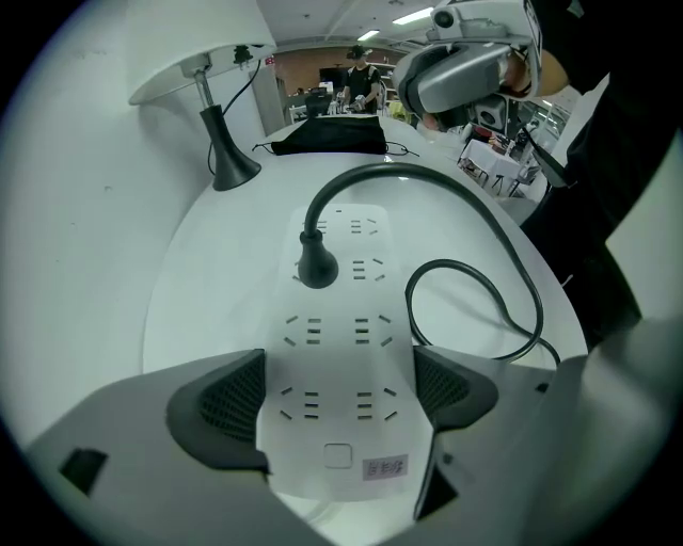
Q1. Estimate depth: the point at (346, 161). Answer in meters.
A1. 0.256

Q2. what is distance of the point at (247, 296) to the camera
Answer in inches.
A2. 5.2

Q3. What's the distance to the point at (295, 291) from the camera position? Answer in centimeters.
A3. 10.7

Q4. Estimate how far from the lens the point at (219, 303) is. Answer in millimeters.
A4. 129

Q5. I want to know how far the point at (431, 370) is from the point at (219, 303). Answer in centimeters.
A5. 17.2

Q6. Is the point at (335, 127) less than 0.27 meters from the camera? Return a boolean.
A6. false

